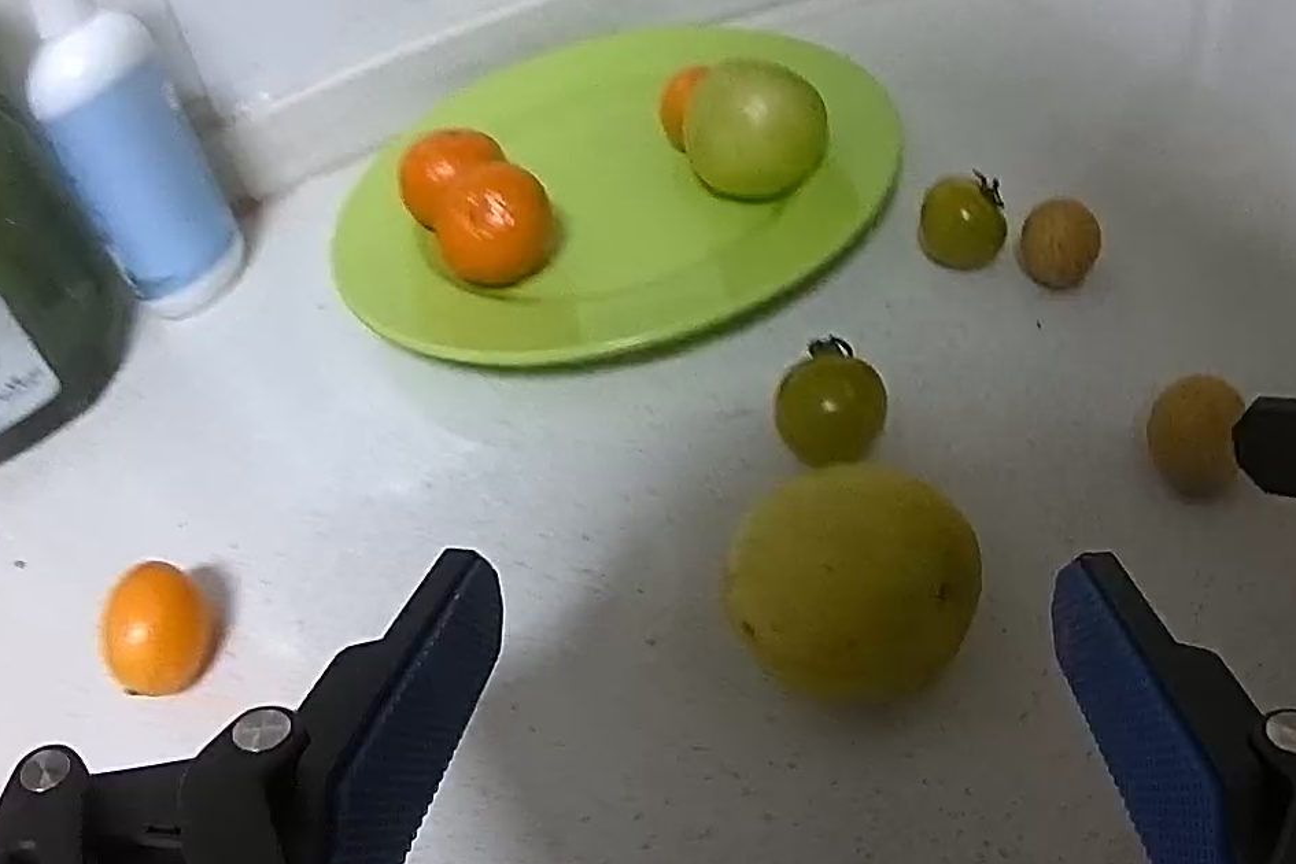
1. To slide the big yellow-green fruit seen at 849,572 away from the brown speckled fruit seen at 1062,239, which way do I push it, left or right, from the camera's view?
Left.
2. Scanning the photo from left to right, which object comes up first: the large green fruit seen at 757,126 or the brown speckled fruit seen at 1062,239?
The large green fruit.
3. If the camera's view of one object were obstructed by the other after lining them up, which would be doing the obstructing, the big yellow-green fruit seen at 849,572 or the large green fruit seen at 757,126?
The big yellow-green fruit.
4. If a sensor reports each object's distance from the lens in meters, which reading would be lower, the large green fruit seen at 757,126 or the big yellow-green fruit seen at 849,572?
The big yellow-green fruit.
